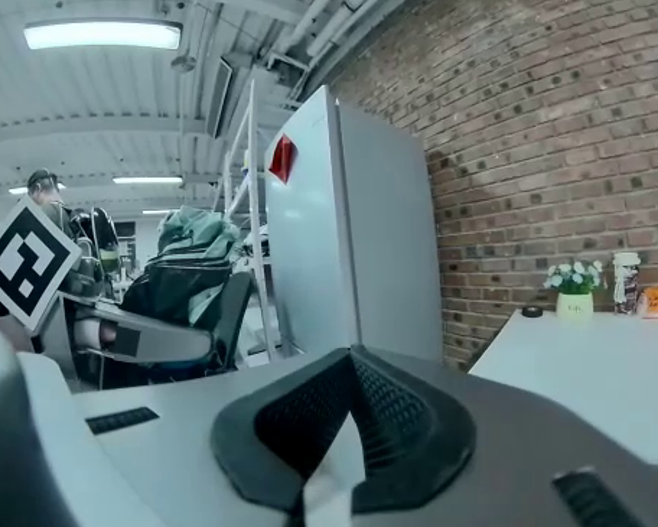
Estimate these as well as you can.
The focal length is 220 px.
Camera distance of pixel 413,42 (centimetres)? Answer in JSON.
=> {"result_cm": 75.2}
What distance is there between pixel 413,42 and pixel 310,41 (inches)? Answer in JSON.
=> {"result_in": 31.2}
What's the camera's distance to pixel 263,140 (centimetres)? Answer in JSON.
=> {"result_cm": 97.5}
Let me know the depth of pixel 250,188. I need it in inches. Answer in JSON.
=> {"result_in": 37.4}
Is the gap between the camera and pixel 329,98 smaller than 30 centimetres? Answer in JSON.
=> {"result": false}
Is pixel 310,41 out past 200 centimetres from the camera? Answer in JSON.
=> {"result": false}
